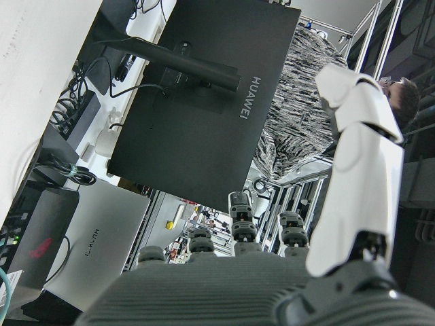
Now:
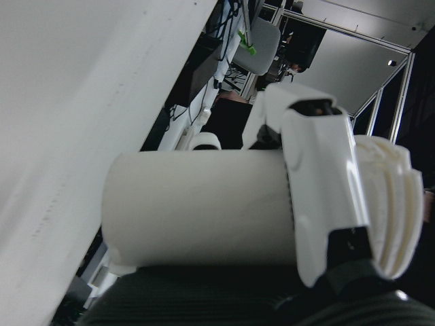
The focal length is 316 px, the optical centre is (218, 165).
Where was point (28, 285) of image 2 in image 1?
[6, 101]
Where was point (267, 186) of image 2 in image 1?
out of view
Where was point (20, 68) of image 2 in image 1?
out of view
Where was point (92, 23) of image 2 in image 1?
out of view
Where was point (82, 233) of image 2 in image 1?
[50, 76]
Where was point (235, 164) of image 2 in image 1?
out of view
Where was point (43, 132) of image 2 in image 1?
out of view
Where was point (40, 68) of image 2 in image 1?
out of view
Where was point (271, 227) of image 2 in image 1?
out of view
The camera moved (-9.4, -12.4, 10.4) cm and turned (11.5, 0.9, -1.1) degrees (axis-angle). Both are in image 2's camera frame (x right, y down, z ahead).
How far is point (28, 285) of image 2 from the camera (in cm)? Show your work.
Match in image 1: (6, 101)
Lens distortion: small
Corrected for the turn = (6, 101) rotated by (-11.5, -0.9, 1.1) degrees = (4, 161)
Disparity in y = 161 - 285 = -124 px
Pixels from centre = 161 - 165 = -4 px
Depth = (focal length * move down - pixels from centre * move ahead) / disparity = (316 * (-12.4) - (-4) * 10.4) / (-124) = (-3918.4 - (-41.6)) / (-124) = -3876.8 / (-124) = 31.3 cm
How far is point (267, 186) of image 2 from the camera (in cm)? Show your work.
Match in image 1: out of view, so can't triangulate
Estimated depth ≈ 11.7 cm
